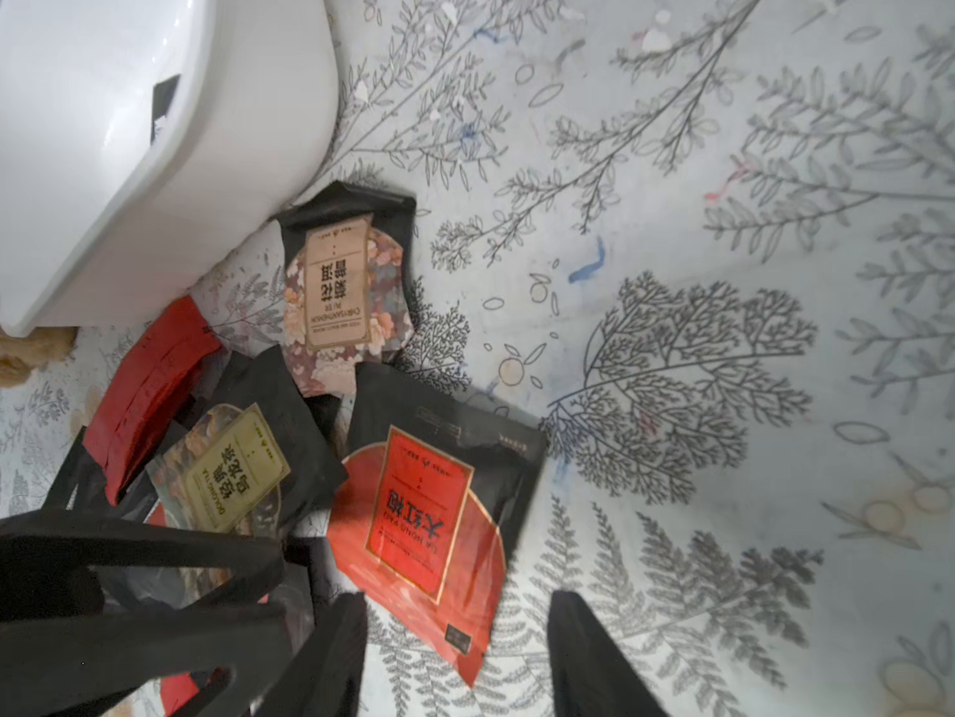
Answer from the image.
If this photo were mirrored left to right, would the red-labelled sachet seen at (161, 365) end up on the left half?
no

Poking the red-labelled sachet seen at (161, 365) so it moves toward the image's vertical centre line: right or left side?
left

